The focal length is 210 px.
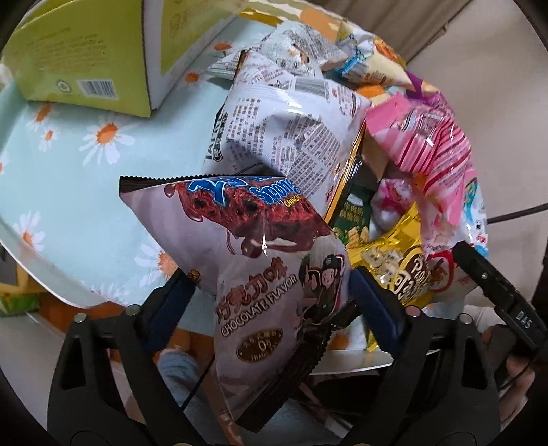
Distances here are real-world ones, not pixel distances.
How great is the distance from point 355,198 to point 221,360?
15.9cm

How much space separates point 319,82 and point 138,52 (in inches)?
4.89

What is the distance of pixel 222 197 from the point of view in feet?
0.266

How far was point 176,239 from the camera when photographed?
7.3 centimetres

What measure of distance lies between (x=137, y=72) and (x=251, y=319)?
174 millimetres

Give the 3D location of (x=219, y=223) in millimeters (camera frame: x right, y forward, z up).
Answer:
(-20, 75, -5)

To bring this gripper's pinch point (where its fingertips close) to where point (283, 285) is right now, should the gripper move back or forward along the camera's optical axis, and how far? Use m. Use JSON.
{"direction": "back", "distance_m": 0.057}

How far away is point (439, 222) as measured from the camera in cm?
13.7

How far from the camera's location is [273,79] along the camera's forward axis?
0.313ft

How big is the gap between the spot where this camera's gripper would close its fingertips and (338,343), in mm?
88

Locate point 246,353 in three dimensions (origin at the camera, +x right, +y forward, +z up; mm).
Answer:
(-10, 64, -52)

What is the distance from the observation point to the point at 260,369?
0.065m

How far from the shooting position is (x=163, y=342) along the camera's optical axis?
6.7 cm

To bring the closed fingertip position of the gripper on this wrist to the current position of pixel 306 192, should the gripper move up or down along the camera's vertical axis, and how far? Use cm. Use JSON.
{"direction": "up", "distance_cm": 4.5}

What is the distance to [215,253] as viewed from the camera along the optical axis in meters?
0.074

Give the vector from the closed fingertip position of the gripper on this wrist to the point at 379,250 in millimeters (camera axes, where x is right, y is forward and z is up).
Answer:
(77, 8, 5)

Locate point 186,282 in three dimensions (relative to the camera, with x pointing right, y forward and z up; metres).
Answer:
(-0.042, 0.092, -0.035)

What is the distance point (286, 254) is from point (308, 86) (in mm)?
87

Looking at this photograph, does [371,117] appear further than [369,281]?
Yes

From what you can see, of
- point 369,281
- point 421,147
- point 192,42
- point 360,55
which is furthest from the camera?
point 360,55

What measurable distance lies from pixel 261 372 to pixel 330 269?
0.179 ft

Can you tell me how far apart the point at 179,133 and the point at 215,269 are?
4.43 inches

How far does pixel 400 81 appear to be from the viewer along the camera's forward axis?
0.611 ft

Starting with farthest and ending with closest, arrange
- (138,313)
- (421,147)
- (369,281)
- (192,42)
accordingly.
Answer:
(192,42) > (421,147) > (369,281) > (138,313)

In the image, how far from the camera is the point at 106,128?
122 millimetres

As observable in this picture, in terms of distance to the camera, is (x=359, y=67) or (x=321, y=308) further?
(x=359, y=67)
